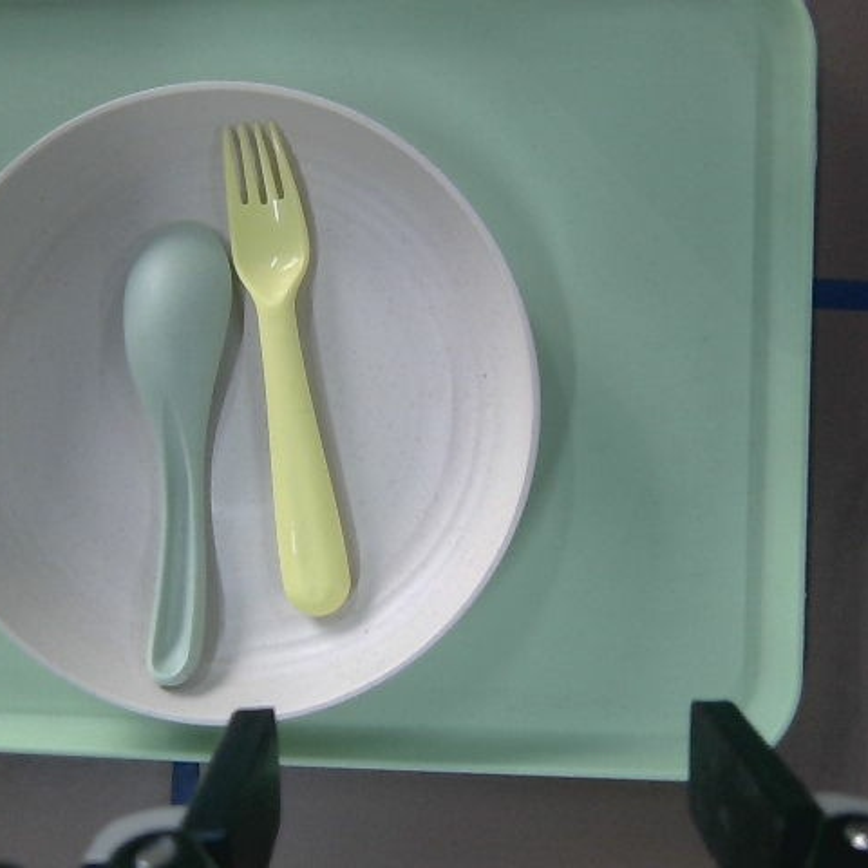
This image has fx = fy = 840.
left or right from the gripper to the plate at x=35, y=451:
Left.
required end effector move to reach the fork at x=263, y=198:
Left 0.063 m, up 0.123 m and forward 0.126 m.
end effector advance needed to reach the plate:
0.122 m.
